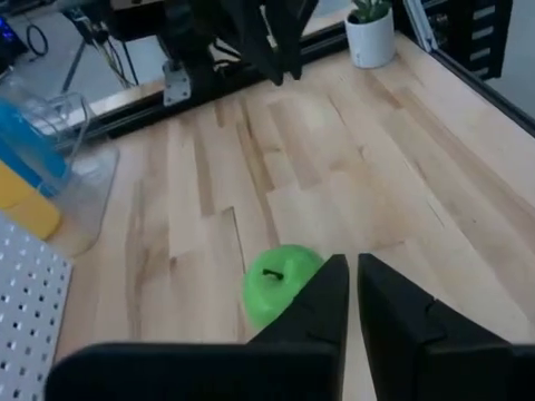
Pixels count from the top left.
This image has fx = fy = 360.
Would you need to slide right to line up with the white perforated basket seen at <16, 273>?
No.
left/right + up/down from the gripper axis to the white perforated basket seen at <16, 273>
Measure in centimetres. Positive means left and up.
32, -14
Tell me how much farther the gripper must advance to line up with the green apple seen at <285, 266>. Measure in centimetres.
17
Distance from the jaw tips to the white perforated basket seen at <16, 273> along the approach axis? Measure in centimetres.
22
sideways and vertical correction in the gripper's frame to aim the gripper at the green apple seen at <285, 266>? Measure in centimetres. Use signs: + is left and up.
4, -10
